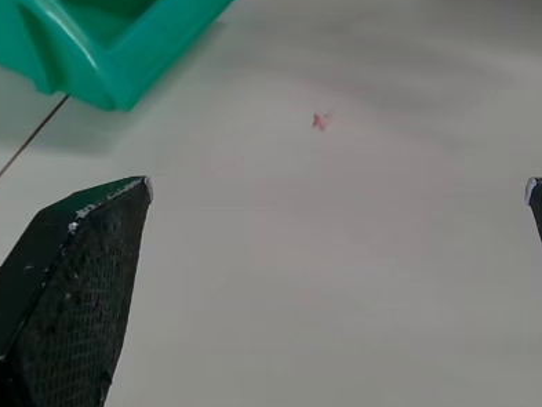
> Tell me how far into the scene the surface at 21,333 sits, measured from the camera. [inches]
2.4 inches.
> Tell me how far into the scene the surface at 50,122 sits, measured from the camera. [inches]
11.1 inches.
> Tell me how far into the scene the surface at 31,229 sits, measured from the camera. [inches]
2.9 inches.
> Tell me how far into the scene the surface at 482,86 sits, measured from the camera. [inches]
12.1 inches.
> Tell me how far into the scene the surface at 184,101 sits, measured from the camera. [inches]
11.6 inches.
